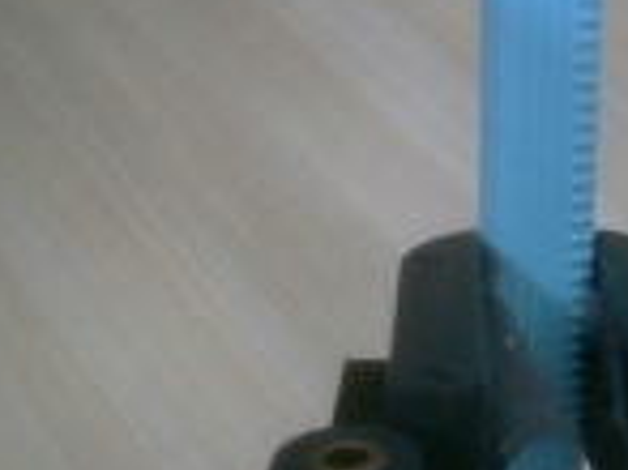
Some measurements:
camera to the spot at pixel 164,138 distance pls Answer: about 21.1 cm
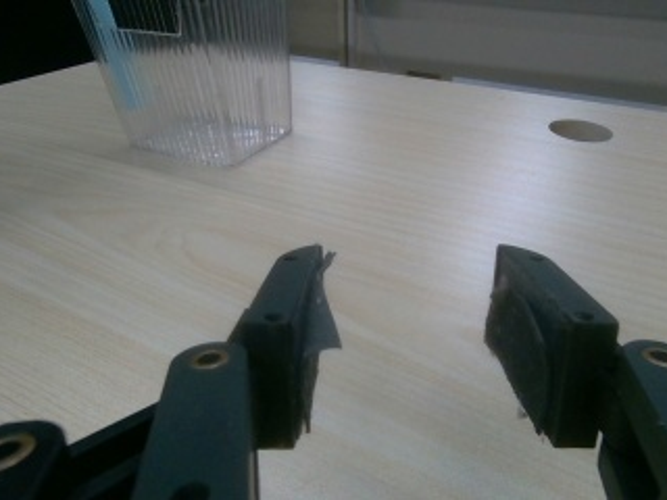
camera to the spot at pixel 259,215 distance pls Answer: about 26.7 cm
